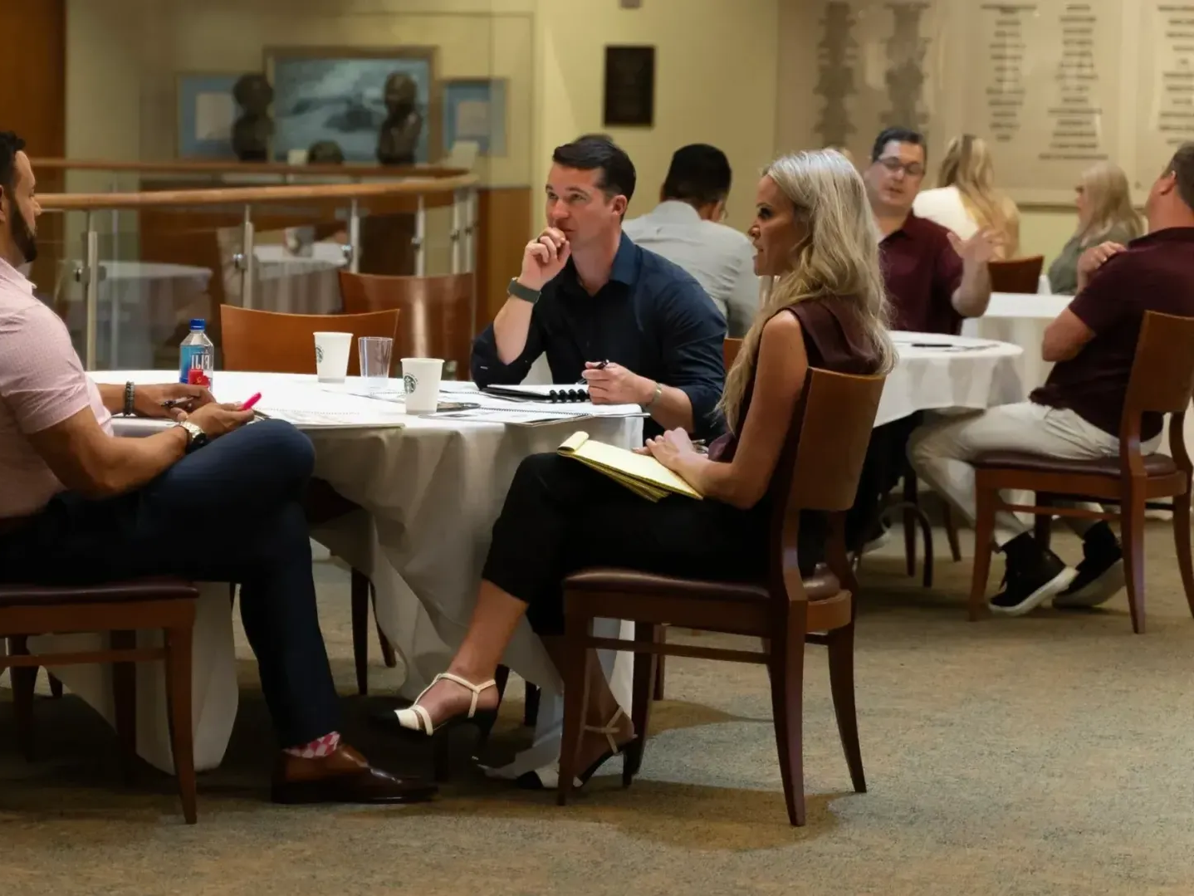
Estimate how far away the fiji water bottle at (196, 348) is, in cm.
856.2
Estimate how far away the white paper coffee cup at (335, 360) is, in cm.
889.1
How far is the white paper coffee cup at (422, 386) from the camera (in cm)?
788.7
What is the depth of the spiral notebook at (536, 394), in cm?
843.7
